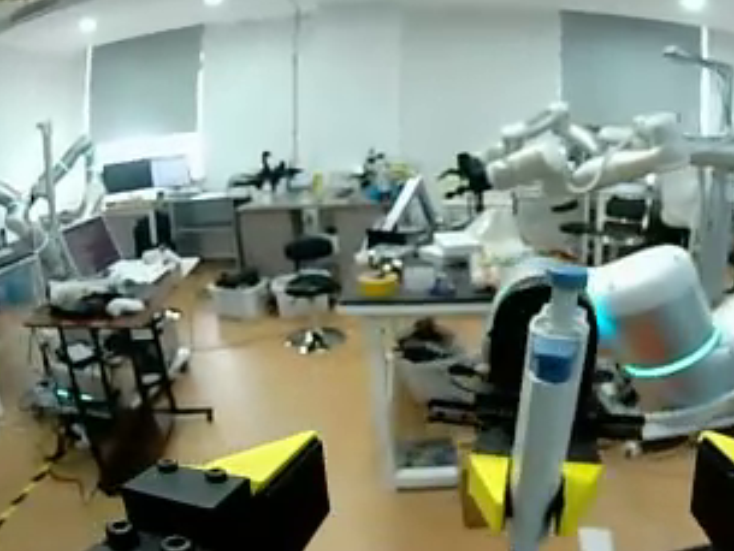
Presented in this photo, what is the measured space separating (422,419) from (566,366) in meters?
2.080

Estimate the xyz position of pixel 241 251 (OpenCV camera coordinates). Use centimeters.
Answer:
(-97.7, -17.4, 388.2)

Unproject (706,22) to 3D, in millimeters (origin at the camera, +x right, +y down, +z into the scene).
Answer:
(3306, -2638, 3894)

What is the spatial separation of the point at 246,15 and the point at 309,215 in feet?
7.890

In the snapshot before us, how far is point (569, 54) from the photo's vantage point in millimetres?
4469

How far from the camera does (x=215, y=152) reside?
509.8cm

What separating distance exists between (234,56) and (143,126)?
131.8cm

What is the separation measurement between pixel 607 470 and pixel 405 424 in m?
0.868

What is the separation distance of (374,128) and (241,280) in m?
2.065

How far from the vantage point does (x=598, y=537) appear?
1369mm

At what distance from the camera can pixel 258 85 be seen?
15.988 feet

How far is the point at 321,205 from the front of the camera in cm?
379.0

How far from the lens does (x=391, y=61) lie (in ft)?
15.278

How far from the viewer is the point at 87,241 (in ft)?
6.097

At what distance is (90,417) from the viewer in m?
2.180

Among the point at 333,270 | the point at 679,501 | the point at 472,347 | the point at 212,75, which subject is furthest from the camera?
the point at 212,75

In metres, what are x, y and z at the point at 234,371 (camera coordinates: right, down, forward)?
(-0.769, 0.537, 2.814)

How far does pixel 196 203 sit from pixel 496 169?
4.170 meters

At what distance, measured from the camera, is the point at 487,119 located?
15.405ft

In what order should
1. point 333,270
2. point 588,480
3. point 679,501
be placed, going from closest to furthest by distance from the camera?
point 588,480
point 679,501
point 333,270

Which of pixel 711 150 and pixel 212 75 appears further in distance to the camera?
pixel 212 75

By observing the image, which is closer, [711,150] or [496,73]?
[711,150]

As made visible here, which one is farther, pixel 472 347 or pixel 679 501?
pixel 472 347
